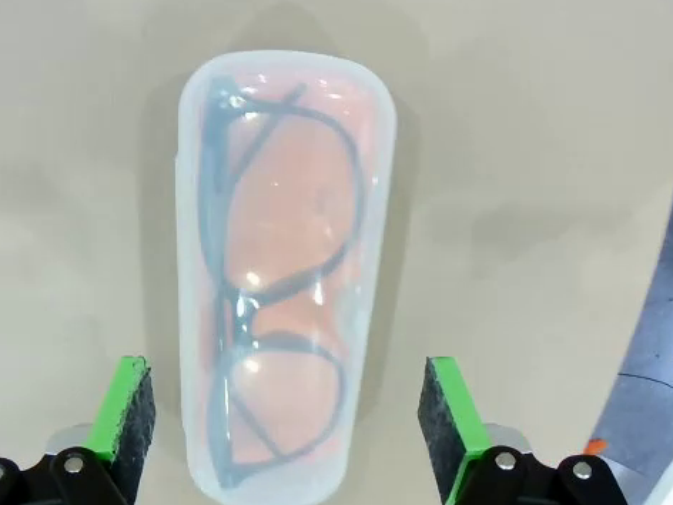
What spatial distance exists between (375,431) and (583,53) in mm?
170

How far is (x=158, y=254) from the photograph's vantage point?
174 mm

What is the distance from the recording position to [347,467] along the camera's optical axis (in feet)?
0.712

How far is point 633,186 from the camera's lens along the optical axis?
0.179 m

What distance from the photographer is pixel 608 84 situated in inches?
6.44

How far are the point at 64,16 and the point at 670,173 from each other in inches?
9.16

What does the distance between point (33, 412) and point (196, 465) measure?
3.09 inches

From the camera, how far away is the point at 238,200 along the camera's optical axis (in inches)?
6.65

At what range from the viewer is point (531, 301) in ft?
0.634

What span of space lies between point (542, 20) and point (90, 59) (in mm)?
152

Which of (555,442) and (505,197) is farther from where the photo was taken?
(555,442)

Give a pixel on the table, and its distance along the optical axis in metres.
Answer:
(9,114), 0.149 metres

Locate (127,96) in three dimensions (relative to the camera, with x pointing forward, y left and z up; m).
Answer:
(0.152, 0.067, 0.051)

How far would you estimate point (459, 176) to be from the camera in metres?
0.172

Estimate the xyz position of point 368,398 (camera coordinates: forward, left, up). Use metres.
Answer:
(0.204, -0.014, -0.059)

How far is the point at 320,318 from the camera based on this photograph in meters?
0.188

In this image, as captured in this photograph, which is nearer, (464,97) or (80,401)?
(464,97)

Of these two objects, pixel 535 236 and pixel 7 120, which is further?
pixel 535 236
